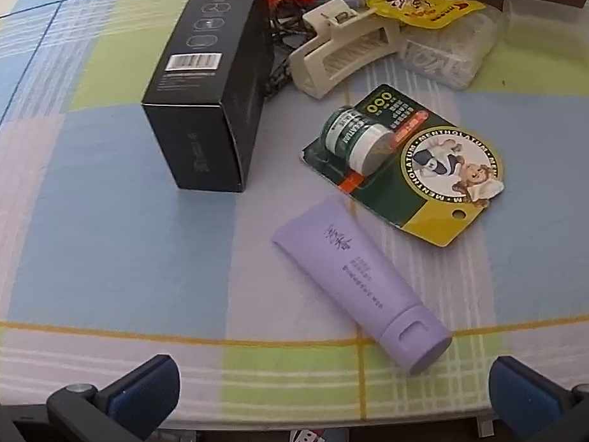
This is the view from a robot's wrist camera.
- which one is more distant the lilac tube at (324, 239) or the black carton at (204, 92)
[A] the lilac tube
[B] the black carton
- [A]
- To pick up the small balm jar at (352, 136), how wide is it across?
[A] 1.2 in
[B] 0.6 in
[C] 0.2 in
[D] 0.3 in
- [A]
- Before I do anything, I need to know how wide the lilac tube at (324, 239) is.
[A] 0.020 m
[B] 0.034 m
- [B]
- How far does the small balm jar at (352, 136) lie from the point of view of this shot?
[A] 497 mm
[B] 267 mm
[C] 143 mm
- [B]
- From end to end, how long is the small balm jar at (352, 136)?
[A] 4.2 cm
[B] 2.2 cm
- [A]
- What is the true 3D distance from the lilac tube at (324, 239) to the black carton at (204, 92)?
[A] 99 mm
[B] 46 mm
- [A]
